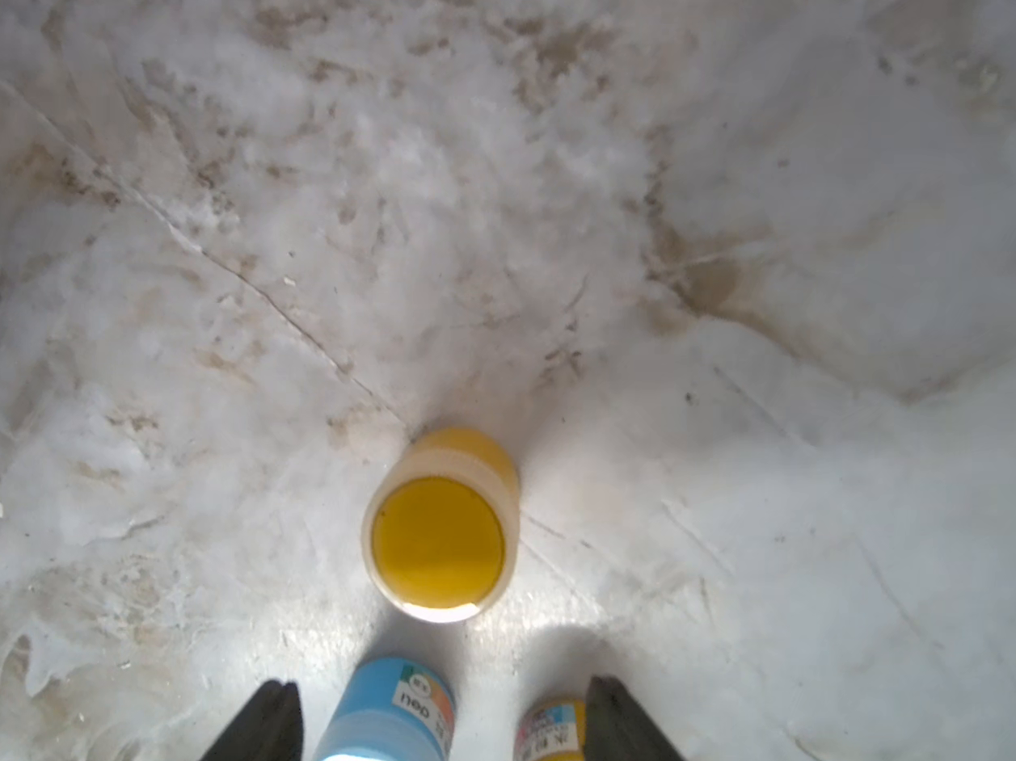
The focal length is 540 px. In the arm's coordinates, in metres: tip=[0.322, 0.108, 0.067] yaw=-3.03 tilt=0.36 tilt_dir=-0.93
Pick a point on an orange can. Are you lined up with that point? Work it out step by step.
Orange can: at (440, 527)
Where the gripper would land: (466, 633)
Gap right in the image ≈ -0.006 m
Gap up in the image ≈ 0.022 m
Image right, in the arm's axes = (cos(yaw), sin(yaw)) = (cos(-3.03), sin(-3.03)) = (-0.994, -0.111)
Image up, in the arm's axes = (-sin(yaw), cos(yaw)) = (0.111, -0.994)
Move = gap right * image right + gap up * image up = -0.006 * (-0.994, -0.111) + 0.022 * (0.111, -0.994) = (0.008, -0.021) m
Goal = tip + move = (0.322, 0.108) + (0.008, -0.021) = (0.330, 0.087) m
Length of the move = sqrt(0.008^2 + (-0.021)^2) = 0.022 m
Lined up (within 0.02 m)? 0.022 >= 0.02, so no
